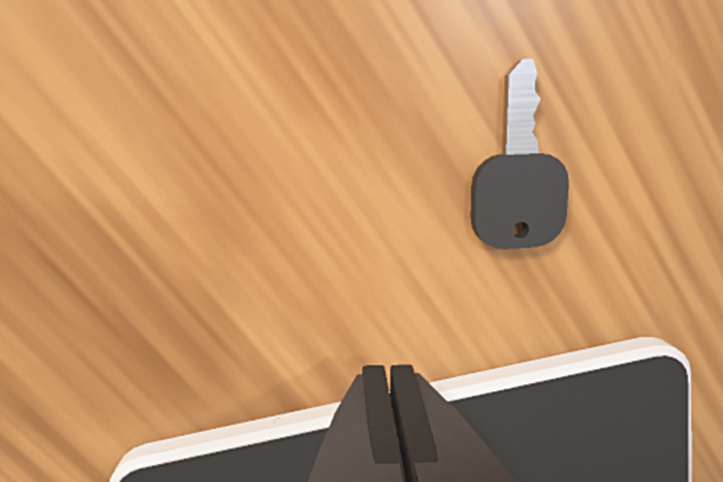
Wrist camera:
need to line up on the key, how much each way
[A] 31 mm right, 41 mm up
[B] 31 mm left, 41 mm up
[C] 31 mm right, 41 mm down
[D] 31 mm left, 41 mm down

A

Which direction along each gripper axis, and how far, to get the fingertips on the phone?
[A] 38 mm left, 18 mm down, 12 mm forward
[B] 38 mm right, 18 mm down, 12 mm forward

B

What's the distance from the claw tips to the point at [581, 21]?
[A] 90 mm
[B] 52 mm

A

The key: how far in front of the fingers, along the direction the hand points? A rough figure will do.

18 mm

